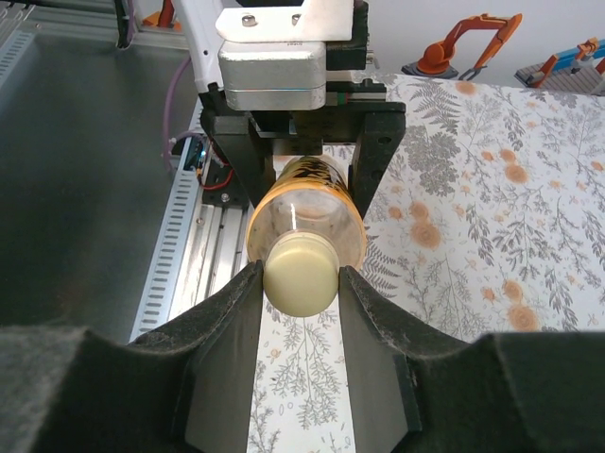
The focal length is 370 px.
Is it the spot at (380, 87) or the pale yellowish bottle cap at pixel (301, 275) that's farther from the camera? spot at (380, 87)
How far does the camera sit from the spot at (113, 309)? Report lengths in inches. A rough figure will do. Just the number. 19
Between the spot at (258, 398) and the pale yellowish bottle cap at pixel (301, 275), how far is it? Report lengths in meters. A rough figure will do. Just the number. 0.35
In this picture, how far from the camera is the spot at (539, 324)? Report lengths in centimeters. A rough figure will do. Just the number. 50
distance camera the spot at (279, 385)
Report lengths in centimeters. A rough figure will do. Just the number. 44
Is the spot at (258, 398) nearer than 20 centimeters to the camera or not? Nope
